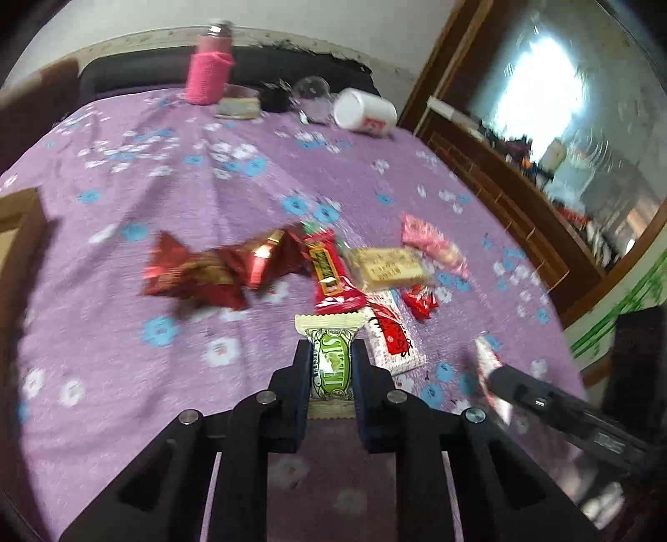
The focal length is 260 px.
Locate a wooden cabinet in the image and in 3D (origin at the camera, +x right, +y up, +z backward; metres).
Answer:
[521,208], at (0.702, 0.265, -0.728)

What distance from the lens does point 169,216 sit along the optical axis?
17.6cm

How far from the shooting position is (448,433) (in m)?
0.063

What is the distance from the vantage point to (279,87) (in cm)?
37.6

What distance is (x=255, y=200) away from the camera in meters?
0.222

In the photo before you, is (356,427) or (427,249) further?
(427,249)

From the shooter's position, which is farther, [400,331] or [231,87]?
[231,87]

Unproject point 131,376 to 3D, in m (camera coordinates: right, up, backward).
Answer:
(-0.110, -0.053, -0.102)

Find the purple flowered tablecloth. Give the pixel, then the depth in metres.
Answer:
(125, 333), 0.114 metres

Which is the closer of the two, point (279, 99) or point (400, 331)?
point (400, 331)

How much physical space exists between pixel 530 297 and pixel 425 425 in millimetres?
344

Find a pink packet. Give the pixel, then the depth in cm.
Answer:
[430, 242], 24.7 cm

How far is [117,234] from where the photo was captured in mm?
144

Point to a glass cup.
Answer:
(313, 89)

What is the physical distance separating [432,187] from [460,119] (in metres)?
0.985

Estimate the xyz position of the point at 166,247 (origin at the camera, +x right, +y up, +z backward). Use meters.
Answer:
(-0.097, 0.019, -0.128)

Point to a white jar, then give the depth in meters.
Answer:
(364, 111), 0.388 meters

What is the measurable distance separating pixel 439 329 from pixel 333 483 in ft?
0.479

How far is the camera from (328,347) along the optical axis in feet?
0.369

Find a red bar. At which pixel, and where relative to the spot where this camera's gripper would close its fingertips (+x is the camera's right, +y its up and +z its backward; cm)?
[327,271], offset (-0.3, 4.1, -4.4)

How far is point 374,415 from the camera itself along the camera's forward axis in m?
0.072

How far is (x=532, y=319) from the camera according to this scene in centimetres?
26.0

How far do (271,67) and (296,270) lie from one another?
54.38 inches
